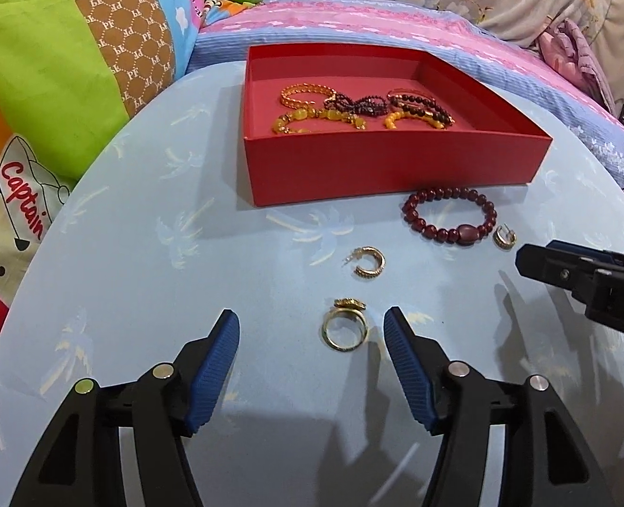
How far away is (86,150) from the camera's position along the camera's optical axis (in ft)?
0.699

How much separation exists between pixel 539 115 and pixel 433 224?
15.42 inches

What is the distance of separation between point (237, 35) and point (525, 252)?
0.526m

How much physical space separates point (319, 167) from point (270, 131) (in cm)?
9.9

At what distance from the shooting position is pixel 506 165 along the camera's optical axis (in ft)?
0.591

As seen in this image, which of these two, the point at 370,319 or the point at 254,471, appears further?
the point at 370,319

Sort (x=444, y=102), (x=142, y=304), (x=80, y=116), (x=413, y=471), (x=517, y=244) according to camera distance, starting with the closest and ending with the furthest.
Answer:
(x=413, y=471) < (x=142, y=304) < (x=517, y=244) < (x=80, y=116) < (x=444, y=102)

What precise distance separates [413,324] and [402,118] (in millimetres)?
214

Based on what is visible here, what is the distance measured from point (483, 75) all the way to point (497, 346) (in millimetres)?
526

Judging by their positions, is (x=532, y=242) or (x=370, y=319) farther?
(x=532, y=242)

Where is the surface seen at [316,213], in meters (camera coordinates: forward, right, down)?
(0.176, 0.003, -0.024)

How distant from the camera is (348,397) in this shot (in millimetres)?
113

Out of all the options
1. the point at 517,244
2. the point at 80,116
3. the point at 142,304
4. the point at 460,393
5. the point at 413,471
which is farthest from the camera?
the point at 80,116

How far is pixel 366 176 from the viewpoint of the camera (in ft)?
0.558

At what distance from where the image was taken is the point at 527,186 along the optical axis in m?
0.206

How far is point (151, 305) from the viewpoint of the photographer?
134mm

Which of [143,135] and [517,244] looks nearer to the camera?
[517,244]

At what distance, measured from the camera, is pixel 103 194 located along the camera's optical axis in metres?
0.183

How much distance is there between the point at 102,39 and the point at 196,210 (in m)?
0.261

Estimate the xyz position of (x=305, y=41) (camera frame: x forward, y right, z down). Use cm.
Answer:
(40.3, -1.0, -36.0)

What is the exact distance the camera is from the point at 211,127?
24.0 centimetres

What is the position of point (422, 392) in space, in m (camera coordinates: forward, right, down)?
(0.074, 0.032, 0.041)

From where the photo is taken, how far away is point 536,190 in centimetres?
20.3
